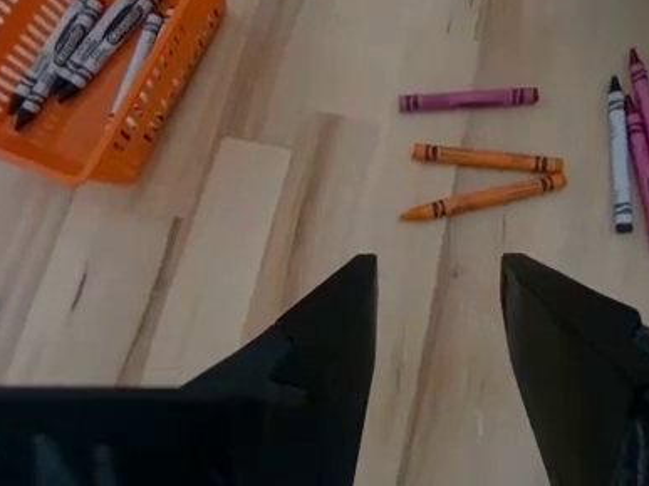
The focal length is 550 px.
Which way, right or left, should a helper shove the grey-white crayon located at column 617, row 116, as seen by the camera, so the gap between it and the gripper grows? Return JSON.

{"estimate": "right"}

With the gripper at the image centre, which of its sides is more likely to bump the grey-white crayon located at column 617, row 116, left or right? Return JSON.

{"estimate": "right"}

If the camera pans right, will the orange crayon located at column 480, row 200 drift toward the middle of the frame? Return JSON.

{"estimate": "yes"}

